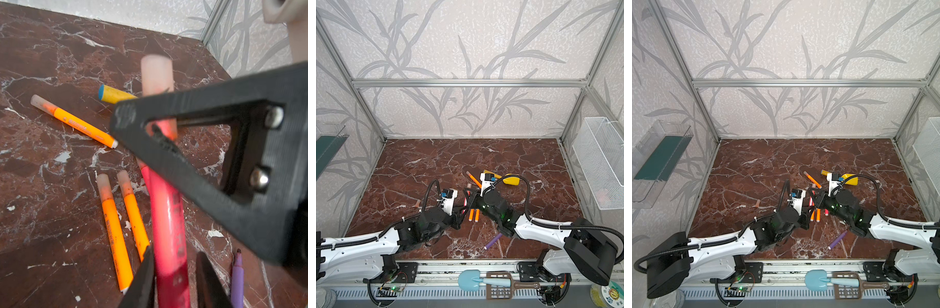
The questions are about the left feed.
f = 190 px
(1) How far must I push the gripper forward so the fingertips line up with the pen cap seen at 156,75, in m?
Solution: 0.035 metres
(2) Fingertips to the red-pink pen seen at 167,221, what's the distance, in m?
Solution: 0.028 metres
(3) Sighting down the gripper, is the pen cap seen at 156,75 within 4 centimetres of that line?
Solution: Nope
